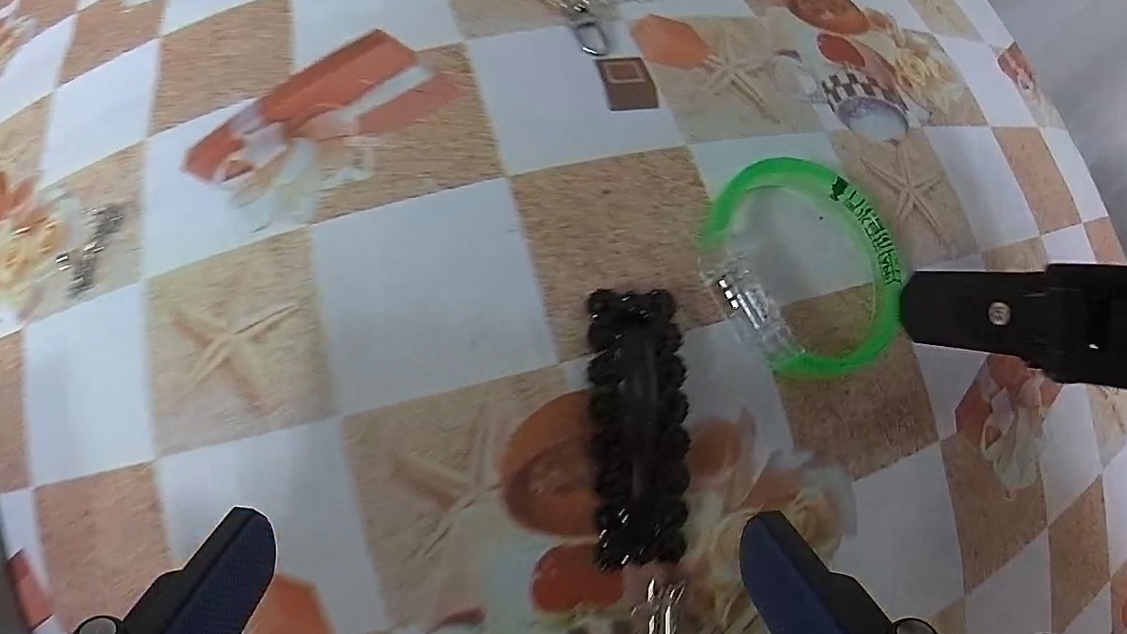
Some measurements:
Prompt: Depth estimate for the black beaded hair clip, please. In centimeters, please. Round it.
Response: Around 15 centimeters.

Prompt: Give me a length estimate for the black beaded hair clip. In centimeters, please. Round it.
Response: Around 8 centimeters.

